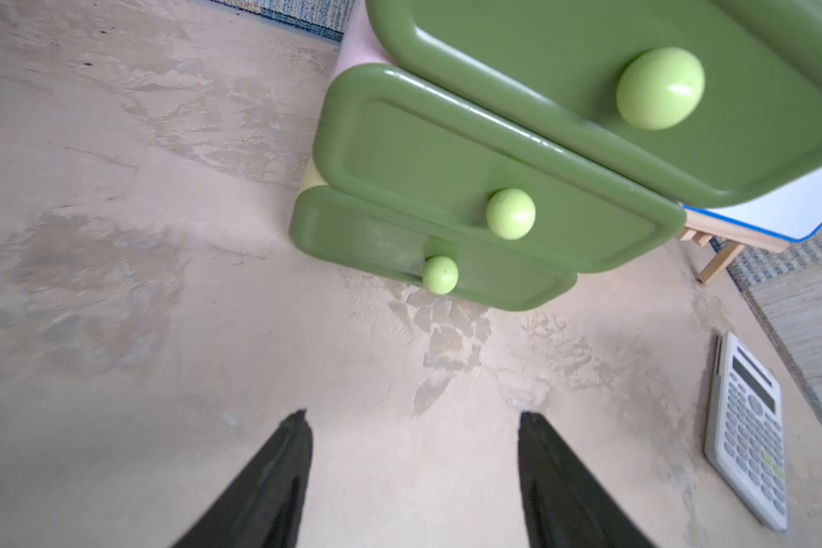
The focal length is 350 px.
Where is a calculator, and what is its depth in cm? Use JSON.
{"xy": [743, 439], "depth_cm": 32.0}
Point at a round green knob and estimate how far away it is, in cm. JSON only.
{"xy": [660, 85], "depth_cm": 10.5}
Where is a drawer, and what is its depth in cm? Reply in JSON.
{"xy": [412, 150], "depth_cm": 14.3}
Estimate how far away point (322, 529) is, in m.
0.172
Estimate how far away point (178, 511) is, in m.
0.154
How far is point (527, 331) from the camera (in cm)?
28.9
